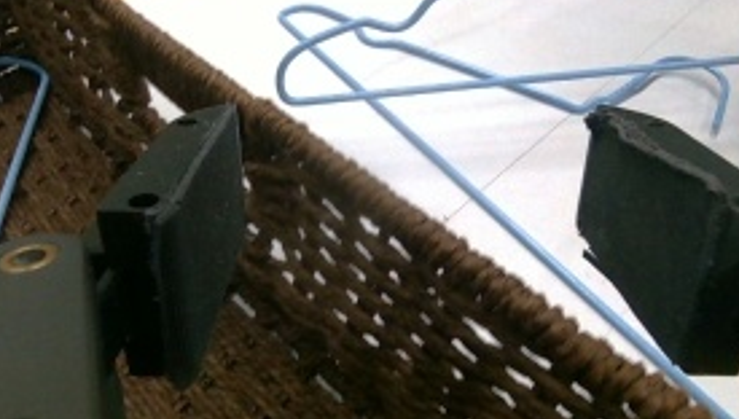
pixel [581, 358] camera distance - 12.2 cm
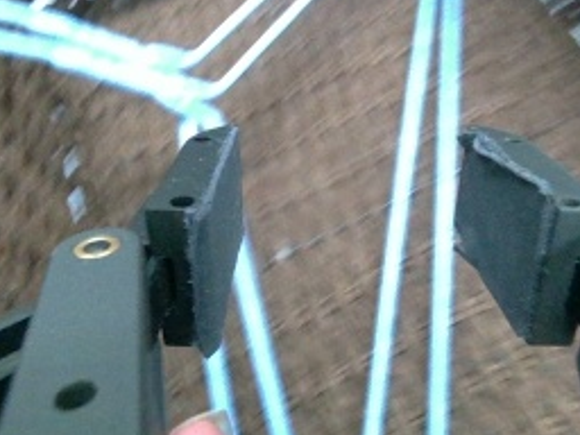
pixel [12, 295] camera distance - 13.9 cm
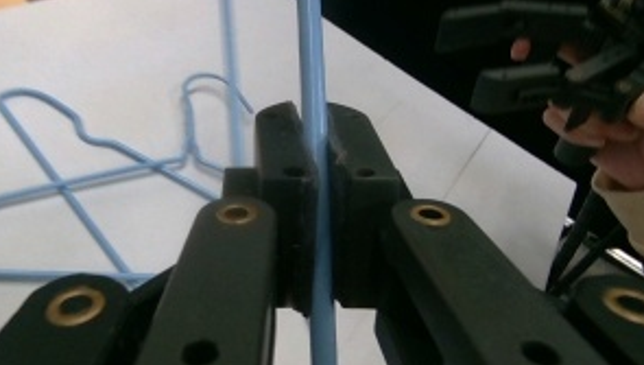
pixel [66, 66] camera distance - 36.7 cm
